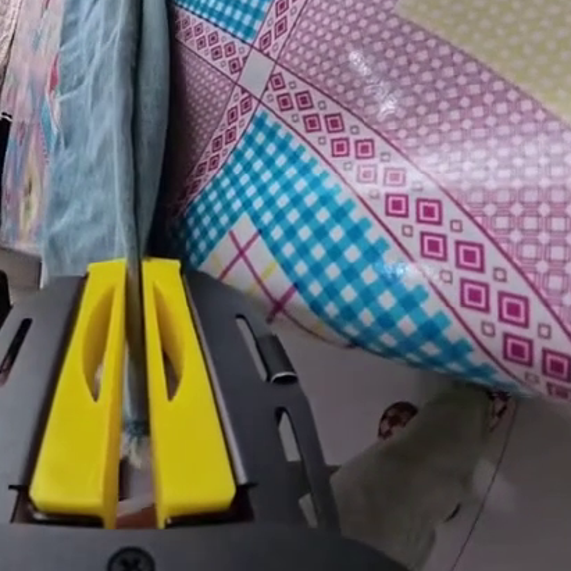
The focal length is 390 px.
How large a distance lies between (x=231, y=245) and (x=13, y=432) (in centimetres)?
12.7

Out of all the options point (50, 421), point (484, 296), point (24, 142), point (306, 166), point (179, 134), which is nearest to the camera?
point (50, 421)

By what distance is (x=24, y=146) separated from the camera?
2.092ft

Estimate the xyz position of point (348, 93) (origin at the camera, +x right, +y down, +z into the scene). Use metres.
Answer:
(0.026, -0.067, 0.134)

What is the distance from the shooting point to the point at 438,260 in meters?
0.112

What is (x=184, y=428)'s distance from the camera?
70mm

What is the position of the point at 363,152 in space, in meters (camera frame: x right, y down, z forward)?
(0.028, -0.044, 0.133)

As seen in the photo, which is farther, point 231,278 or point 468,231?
point 231,278

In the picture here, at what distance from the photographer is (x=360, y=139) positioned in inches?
5.28

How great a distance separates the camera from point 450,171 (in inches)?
4.36

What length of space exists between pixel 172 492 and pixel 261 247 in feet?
0.369

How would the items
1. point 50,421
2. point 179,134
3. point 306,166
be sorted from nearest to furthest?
point 50,421
point 306,166
point 179,134

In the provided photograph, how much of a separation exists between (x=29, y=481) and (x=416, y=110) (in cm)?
13.9

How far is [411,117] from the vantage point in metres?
0.119

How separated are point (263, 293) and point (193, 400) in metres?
0.086

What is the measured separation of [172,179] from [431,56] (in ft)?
0.494

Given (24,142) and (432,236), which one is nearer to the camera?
(432,236)

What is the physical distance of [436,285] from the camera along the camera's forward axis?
0.369ft

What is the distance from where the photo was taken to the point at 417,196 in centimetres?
11.8

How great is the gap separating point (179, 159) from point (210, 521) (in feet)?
0.624

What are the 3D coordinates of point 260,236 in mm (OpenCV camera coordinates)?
(-10, -20, 162)

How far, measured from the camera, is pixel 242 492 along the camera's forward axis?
0.212 ft

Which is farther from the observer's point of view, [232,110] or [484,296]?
[232,110]
